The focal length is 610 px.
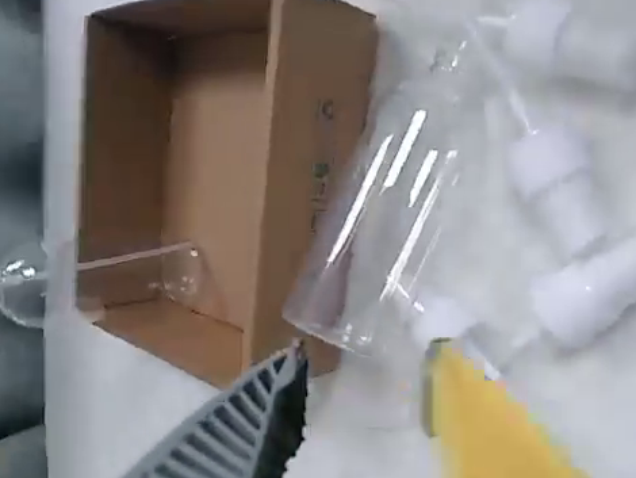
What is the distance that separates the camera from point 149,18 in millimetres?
321

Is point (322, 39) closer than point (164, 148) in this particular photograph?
Yes

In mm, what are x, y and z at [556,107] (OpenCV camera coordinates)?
(79, -43, 200)

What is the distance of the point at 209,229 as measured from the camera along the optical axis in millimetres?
342

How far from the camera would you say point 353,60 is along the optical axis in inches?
9.68

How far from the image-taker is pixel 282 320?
0.802ft

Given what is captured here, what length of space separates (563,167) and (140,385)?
336 mm

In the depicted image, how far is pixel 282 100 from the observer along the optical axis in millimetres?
225

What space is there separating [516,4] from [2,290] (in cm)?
24.2

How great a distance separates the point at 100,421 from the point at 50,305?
0.682 ft

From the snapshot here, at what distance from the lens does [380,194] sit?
255 mm

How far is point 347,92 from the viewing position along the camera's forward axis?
247 mm

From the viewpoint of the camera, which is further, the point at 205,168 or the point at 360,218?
the point at 205,168

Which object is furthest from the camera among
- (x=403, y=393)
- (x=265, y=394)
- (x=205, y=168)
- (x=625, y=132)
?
(x=205, y=168)

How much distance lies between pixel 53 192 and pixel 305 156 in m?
0.34

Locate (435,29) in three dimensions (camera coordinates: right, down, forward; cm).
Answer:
(4.4, -7.9, 23.3)

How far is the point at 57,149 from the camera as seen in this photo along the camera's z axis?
1.627 feet

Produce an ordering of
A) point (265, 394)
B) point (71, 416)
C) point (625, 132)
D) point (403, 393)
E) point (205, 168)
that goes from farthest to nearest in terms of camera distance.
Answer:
point (71, 416) → point (205, 168) → point (403, 393) → point (625, 132) → point (265, 394)

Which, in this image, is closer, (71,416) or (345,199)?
(345,199)

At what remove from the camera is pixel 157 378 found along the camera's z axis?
40.6 cm

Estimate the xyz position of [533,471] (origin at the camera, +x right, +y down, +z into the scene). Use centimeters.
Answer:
(3.5, 3.8, 9.5)

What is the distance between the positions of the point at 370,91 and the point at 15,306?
0.19m

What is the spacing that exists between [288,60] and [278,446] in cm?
15.4
